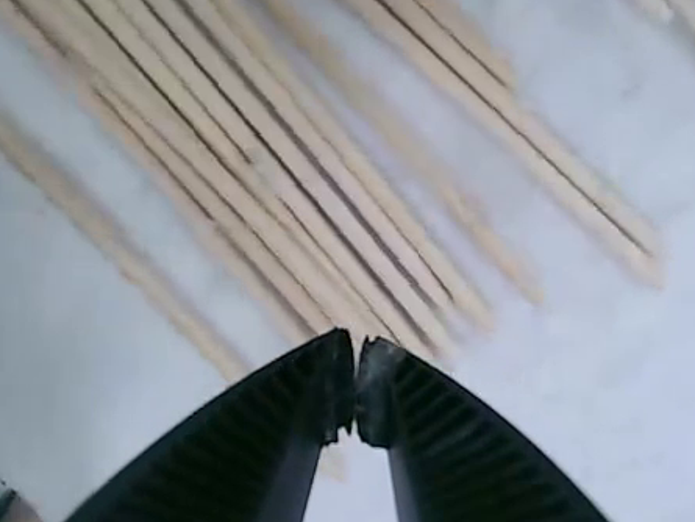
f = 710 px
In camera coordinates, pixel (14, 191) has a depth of 7.6 inches.
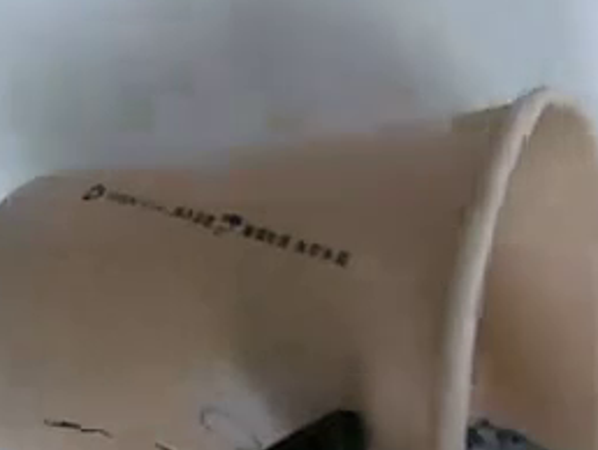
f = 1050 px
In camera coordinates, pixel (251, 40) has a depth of 7.3 inches.
